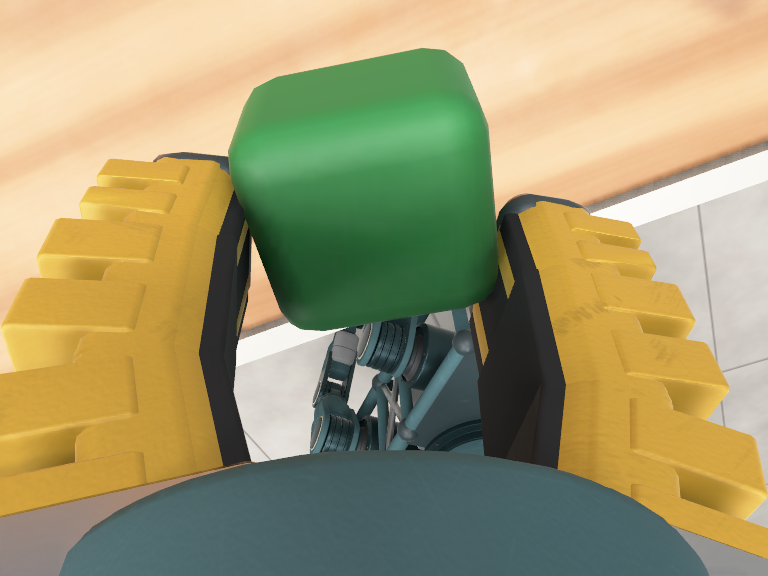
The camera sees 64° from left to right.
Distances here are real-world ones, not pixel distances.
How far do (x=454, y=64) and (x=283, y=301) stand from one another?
0.05m

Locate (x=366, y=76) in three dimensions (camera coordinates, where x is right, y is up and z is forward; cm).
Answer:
(-0.3, 3.6, 10.6)

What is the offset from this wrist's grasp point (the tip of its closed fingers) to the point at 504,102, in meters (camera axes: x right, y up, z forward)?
(0.064, 0.092, 0.198)

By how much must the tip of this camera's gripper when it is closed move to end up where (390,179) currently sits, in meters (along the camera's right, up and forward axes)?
(0.004, 0.015, -0.020)

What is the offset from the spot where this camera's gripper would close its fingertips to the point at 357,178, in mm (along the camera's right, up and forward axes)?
(-2, 15, -21)

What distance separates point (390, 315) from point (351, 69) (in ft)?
0.15

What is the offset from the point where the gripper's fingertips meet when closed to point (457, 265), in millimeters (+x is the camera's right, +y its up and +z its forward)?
(16, 2, -9)

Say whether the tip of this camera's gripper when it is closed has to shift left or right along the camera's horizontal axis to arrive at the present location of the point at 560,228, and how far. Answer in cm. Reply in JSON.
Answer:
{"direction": "right", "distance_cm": 3.4}

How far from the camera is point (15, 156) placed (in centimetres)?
32.2

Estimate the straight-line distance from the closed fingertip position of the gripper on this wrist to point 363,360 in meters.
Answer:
0.79

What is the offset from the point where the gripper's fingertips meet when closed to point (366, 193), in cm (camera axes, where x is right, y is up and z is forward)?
(0.0, 1.3, -1.9)

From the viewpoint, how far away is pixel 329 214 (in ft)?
0.33

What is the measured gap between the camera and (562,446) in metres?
0.07

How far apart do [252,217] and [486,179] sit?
0.04 m

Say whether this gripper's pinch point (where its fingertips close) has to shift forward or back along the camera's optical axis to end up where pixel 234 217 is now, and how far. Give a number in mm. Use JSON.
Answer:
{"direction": "back", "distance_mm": 17}

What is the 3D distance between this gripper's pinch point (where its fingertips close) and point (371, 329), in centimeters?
78.8

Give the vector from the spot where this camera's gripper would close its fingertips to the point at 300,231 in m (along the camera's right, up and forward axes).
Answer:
(-0.011, 0.007, -0.015)

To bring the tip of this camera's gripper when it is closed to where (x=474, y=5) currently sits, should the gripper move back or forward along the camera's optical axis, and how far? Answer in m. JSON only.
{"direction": "forward", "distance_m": 0.168}

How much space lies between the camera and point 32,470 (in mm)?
65

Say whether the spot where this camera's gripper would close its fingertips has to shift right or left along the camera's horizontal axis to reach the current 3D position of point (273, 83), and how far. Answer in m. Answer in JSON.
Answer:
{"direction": "left", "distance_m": 0.017}
